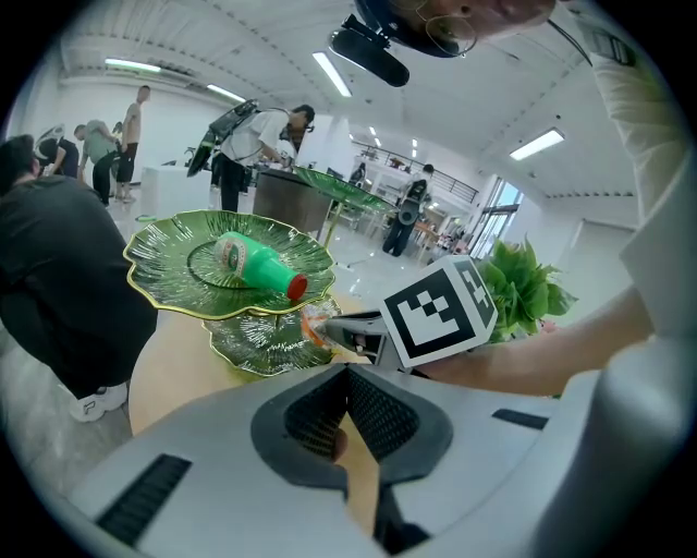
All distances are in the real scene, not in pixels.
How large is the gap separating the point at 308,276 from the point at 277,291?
0.156ft

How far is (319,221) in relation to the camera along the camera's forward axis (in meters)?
1.873

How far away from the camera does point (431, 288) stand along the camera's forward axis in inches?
4.27

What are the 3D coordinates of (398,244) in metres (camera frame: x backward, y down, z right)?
(-2.964, -0.692, 0.979)

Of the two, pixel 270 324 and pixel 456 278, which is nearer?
pixel 456 278

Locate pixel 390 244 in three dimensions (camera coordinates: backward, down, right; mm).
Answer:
(-3017, -700, 846)

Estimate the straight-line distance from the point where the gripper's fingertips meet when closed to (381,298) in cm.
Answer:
5.0

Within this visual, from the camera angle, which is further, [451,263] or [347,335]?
[347,335]

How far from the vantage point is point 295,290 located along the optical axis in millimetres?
119

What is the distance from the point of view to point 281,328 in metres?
0.285

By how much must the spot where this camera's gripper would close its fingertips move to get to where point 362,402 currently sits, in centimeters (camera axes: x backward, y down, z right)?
(3.5, 1.1, 0.1)

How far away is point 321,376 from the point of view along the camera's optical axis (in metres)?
0.077

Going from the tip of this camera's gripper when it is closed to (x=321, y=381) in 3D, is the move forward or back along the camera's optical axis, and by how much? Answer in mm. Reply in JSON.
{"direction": "back", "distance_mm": 36}

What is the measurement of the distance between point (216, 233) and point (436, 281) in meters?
0.248

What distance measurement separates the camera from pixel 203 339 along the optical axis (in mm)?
206

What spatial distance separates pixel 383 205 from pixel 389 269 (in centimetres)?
210.8

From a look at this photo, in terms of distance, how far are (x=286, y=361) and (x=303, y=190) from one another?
1.668 metres

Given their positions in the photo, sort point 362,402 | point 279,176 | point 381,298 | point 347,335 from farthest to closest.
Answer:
1. point 279,176
2. point 347,335
3. point 381,298
4. point 362,402

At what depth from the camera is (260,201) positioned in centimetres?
166.1

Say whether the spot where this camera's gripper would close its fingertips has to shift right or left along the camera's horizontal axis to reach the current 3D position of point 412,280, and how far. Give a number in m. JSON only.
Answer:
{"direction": "right", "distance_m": 0.042}

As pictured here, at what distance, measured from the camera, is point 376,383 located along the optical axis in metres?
0.071

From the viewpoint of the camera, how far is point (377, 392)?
0.068m

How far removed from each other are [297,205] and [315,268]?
1.644 metres

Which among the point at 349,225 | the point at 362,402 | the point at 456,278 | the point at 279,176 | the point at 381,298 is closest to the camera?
the point at 362,402

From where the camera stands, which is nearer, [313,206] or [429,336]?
[429,336]

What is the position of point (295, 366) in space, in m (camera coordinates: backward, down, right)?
(-0.204, 0.115, -0.068)

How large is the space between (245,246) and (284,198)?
5.812 feet
